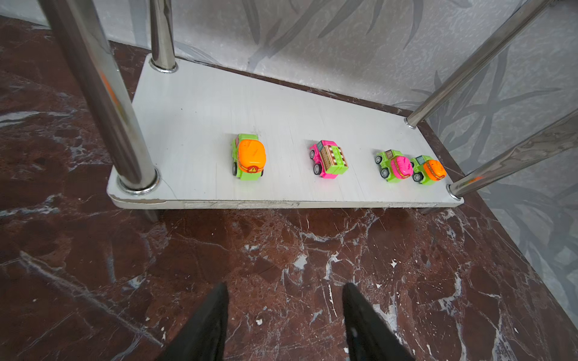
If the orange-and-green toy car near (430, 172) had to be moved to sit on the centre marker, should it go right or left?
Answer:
left
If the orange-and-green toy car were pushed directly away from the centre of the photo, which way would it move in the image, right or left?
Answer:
right
